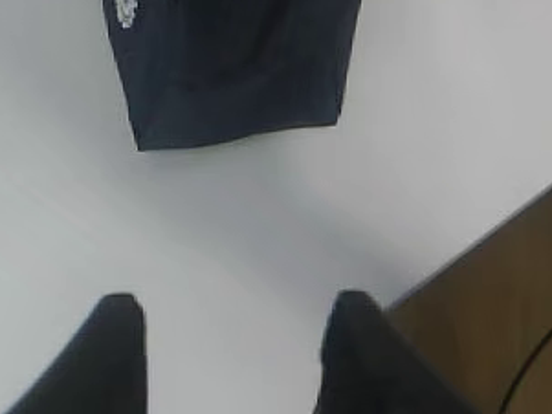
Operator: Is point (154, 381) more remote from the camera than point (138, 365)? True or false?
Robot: True
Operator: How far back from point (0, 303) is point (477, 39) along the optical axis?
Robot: 3.7 in
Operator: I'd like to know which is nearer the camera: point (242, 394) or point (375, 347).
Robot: Point (375, 347)
